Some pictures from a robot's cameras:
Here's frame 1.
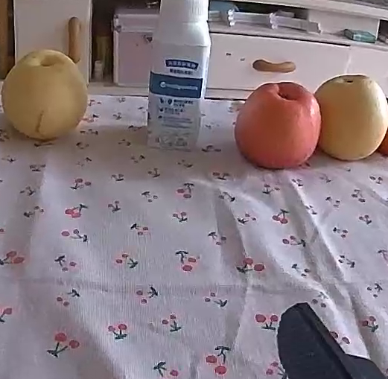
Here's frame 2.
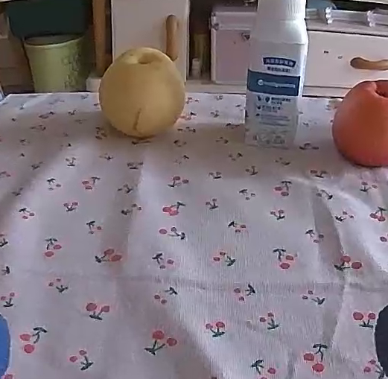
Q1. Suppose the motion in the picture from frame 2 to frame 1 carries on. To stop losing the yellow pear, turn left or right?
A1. Left

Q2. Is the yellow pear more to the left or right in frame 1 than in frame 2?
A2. Left

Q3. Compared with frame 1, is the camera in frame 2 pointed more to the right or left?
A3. Left

